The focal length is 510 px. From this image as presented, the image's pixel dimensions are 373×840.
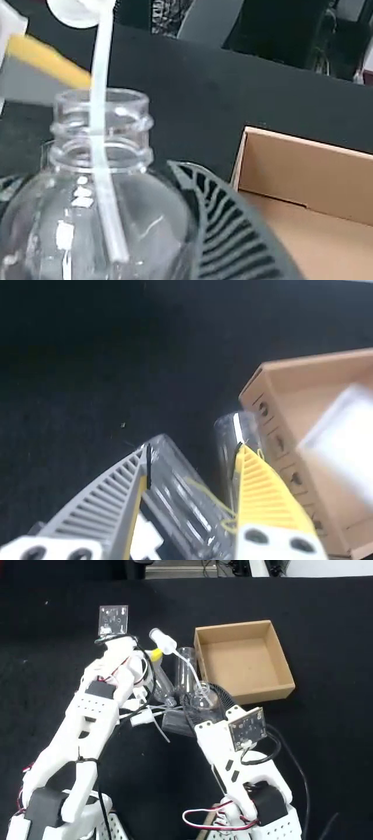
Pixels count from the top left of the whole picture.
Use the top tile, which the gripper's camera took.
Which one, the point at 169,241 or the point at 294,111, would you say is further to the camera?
the point at 294,111

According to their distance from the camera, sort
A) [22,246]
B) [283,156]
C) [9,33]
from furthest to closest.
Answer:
[283,156] > [9,33] > [22,246]

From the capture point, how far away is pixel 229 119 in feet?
1.483

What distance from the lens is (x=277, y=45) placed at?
191.9 centimetres

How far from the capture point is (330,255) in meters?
0.374

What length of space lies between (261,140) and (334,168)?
52 mm

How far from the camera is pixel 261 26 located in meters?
1.892

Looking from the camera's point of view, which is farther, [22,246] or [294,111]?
[294,111]

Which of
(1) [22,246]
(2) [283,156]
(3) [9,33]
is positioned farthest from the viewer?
(2) [283,156]

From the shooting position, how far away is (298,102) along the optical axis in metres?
0.481

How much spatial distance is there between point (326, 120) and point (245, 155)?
0.116 meters

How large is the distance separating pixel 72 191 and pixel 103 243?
0.012 m

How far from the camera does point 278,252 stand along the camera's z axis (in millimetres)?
98

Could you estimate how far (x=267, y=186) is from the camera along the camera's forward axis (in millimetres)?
400

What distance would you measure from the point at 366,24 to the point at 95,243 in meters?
1.907

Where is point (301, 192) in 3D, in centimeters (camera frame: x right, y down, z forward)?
(8.4, 3.8, 39.7)

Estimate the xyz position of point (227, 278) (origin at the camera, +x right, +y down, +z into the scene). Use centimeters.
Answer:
(0.7, 2.4, 9.3)

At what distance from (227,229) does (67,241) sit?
3.1 centimetres

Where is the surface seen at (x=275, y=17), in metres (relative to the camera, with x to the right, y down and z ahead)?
(0.318, -0.439, 1.851)

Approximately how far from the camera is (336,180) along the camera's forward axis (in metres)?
0.379

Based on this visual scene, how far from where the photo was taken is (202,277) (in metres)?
0.094

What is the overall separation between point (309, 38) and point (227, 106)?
149.7 centimetres

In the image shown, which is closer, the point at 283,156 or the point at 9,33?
the point at 9,33
